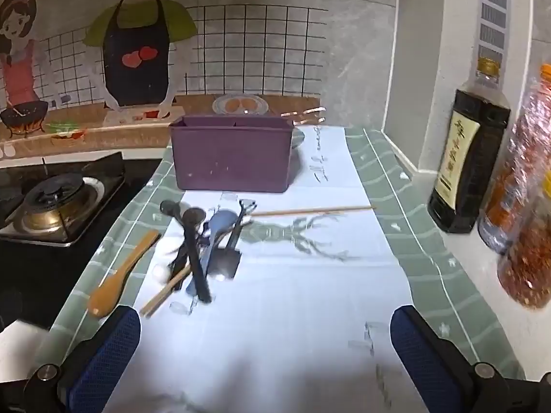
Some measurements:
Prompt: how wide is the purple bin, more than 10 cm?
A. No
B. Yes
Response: B.

